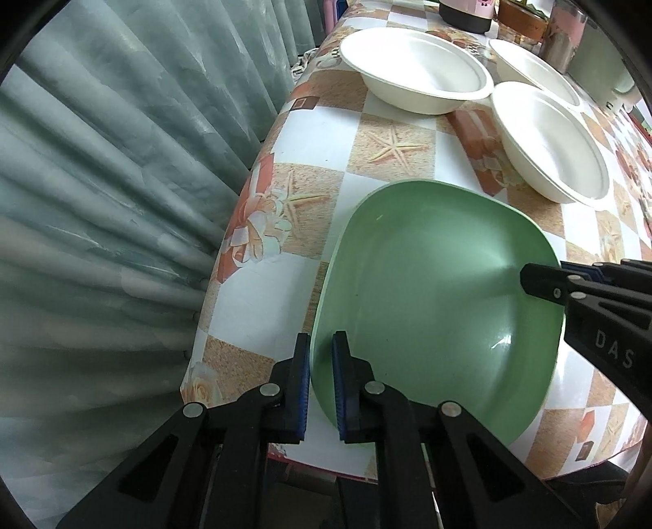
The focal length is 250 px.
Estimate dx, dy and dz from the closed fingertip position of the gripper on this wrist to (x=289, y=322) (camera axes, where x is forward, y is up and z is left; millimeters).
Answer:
(19, 7, 18)

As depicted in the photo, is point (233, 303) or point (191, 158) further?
point (191, 158)

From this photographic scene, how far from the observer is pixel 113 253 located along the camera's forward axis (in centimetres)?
38.0

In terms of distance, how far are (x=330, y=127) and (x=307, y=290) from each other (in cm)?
12.9

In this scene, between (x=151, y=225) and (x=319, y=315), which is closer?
(x=319, y=315)

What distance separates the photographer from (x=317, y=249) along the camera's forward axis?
0.155 m

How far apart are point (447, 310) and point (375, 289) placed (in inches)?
1.70

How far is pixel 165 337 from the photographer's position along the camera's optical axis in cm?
54.4

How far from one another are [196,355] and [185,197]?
515 mm

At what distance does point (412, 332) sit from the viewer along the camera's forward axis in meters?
0.127

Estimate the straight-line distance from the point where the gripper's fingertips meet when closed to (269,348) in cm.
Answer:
3.6

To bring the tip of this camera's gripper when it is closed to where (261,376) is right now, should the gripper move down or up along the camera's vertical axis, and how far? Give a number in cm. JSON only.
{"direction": "down", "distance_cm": 2.7}

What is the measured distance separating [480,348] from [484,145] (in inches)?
6.39

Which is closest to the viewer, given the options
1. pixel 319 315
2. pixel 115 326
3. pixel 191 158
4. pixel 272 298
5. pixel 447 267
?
pixel 319 315

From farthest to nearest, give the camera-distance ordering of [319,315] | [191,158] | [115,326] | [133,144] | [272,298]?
[191,158], [115,326], [133,144], [272,298], [319,315]

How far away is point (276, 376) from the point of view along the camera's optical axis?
0.088 meters

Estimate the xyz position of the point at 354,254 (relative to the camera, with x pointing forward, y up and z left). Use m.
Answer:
(0.132, 0.012, -0.018)

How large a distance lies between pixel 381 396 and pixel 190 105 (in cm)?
65.3

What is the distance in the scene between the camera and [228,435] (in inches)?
2.10

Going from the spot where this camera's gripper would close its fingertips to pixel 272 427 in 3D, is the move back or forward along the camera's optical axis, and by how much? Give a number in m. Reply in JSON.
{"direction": "back", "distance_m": 0.067}

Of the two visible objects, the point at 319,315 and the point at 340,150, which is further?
the point at 340,150

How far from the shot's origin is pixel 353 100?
0.176m

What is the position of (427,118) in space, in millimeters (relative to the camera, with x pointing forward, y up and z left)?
(167, 135, -91)

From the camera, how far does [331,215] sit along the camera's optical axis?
0.159 m

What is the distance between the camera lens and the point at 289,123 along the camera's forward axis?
0.587 feet

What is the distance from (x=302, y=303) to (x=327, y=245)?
3.9 centimetres

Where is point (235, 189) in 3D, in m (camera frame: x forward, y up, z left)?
(0.740, 0.283, 0.273)
